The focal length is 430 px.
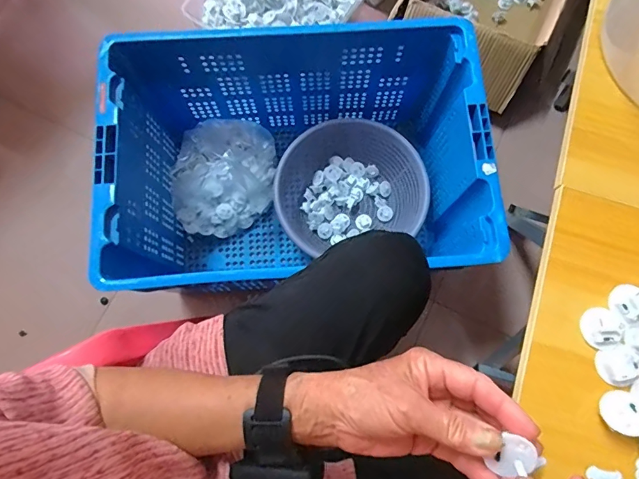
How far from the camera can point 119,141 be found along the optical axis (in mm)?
649

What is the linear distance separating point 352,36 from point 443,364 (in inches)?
22.20

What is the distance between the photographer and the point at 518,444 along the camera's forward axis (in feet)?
0.885

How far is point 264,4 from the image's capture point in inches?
34.48

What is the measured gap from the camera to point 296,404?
30.9cm

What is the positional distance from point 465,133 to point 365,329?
380mm

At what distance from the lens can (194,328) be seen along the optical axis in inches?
18.67

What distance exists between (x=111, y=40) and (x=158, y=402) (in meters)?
0.573

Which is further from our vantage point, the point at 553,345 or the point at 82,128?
the point at 82,128

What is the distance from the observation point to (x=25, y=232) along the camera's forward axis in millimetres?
1173

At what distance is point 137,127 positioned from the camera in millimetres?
713

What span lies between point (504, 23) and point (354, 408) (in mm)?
1059

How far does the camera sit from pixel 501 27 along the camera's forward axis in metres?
1.018

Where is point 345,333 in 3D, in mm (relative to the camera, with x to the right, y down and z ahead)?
(27, 98, 442)

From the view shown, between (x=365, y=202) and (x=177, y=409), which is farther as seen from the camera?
(x=365, y=202)

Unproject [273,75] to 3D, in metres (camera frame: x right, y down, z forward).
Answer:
(-0.081, -0.297, 0.774)

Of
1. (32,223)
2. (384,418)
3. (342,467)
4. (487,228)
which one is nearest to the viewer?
(384,418)

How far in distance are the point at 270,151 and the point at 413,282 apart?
0.527 meters

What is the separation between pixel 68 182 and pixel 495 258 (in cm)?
106.5

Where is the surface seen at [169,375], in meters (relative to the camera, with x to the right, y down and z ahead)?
(-0.122, 0.111, 0.352)

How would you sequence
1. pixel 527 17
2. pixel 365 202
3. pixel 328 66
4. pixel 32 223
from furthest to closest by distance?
1. pixel 32 223
2. pixel 527 17
3. pixel 365 202
4. pixel 328 66

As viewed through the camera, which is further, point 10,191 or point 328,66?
point 10,191

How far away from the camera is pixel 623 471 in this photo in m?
0.318
